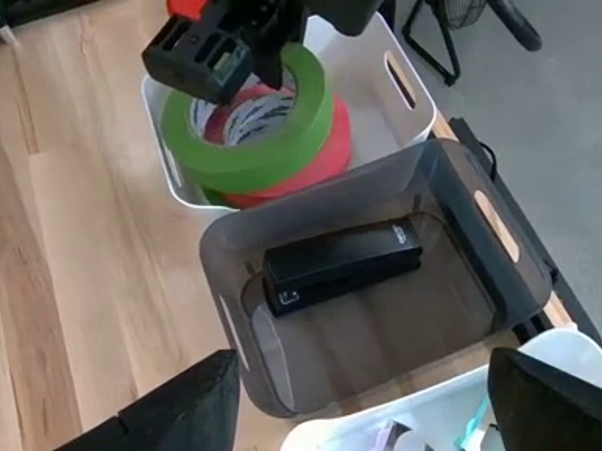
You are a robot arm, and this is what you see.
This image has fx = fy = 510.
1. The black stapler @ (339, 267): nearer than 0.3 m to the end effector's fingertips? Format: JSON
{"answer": true}
